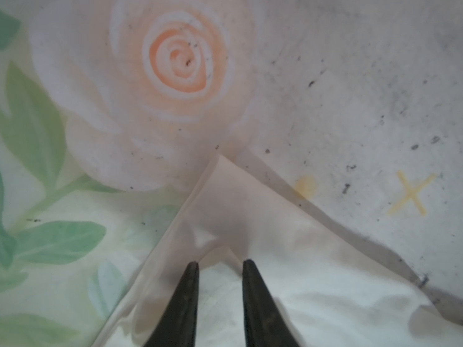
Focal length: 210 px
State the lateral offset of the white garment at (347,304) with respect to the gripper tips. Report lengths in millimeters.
Should be 74 mm right.
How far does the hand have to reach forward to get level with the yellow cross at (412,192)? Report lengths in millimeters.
I'd say 33 mm.
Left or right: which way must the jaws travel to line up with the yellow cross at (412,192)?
Right, I think.
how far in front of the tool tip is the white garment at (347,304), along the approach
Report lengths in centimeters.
Roughly 1.1 cm ahead of the tips.
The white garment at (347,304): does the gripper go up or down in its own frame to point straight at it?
Go down.
